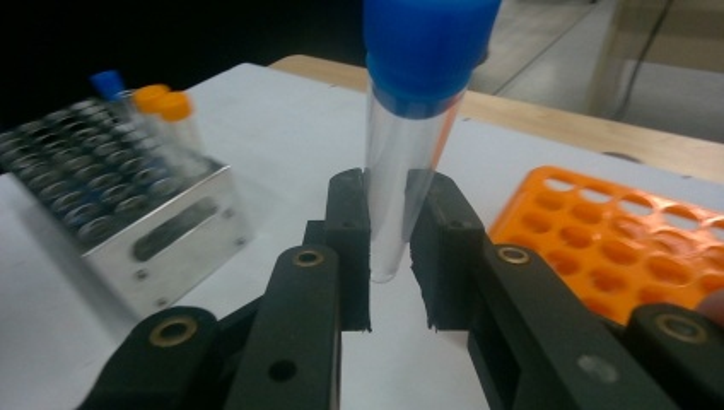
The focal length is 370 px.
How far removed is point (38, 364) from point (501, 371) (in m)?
0.31

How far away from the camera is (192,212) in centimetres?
26.2

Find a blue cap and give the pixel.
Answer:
[427, 52]

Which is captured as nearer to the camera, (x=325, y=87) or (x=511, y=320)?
(x=511, y=320)

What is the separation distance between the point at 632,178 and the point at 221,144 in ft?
1.35

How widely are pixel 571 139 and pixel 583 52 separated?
2.22 m

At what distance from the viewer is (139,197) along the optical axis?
245mm

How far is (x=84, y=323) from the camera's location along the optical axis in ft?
0.87

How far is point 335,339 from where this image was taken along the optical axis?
0.06 metres

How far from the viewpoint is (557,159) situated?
0.34 meters

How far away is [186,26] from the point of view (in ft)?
2.59

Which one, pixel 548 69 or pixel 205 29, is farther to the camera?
pixel 548 69

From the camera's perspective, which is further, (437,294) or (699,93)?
(699,93)

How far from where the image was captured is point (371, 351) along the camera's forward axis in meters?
0.23

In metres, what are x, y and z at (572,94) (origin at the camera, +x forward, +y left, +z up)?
(1.800, -1.031, 0.536)

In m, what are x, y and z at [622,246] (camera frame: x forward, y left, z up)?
(0.205, -0.145, -0.024)

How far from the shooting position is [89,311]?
0.891ft

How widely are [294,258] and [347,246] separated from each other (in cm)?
1.1
